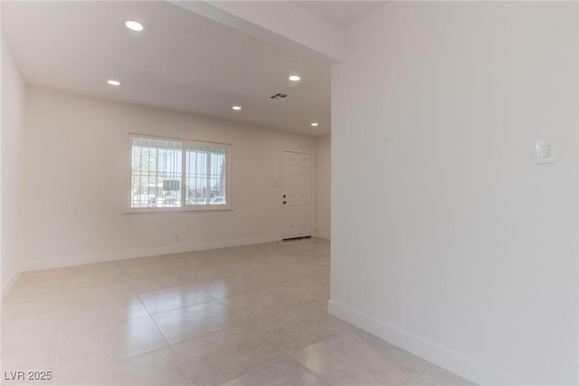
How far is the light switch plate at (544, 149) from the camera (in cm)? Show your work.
Opposite edges: (544, 139), (544, 163)
Physical span ≈ 12.4 cm
Span in the image = 163 - 139 = 24 px
Focal length ≈ 280 px
Depth = focal length · physical span / span in the image = 280 · 12.4 / 24 = 144.7 cm
